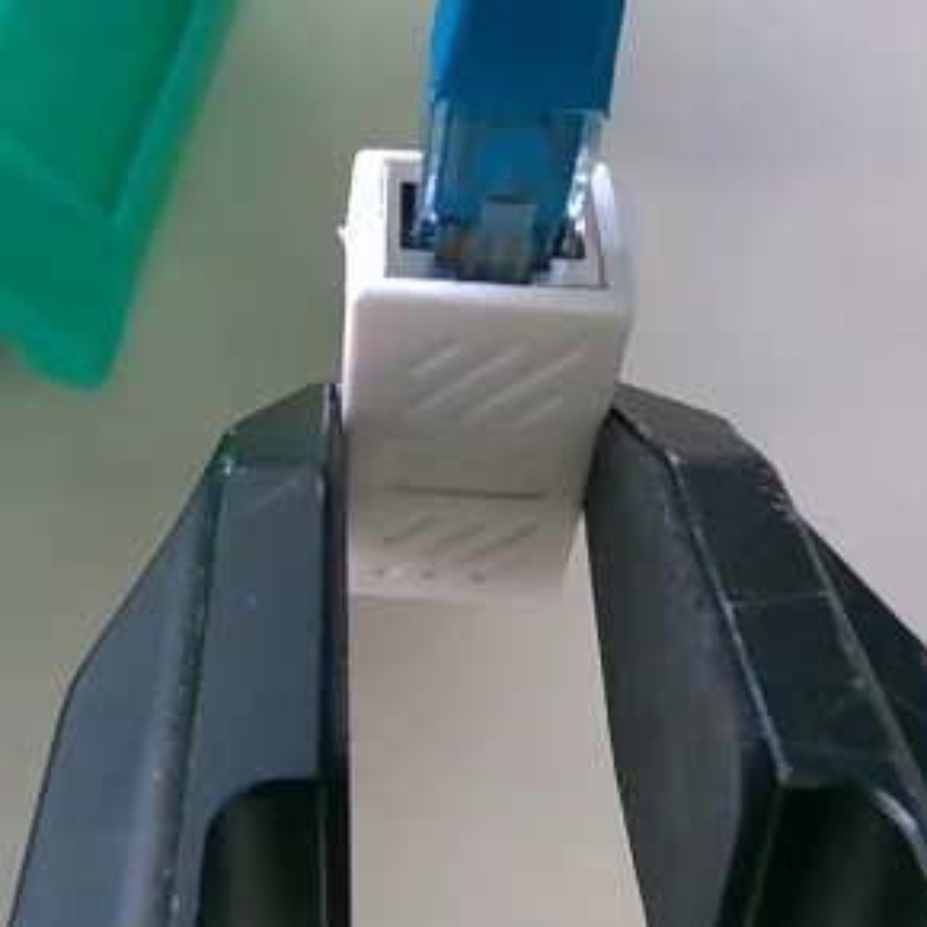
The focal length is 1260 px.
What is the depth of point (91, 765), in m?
0.062
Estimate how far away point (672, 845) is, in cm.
7.0
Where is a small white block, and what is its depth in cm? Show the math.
Position in the image: (474, 381)
Edges: (342, 373), (617, 380)
Span in the image = √((617 − 342)² + (380 − 373)²) = 275 px
Actual span ≈ 1.9 cm
Depth = focal length × actual span ÷ span in the image = 1260 × 1.9 ÷ 275 = 8.7 cm
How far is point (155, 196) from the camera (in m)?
0.138
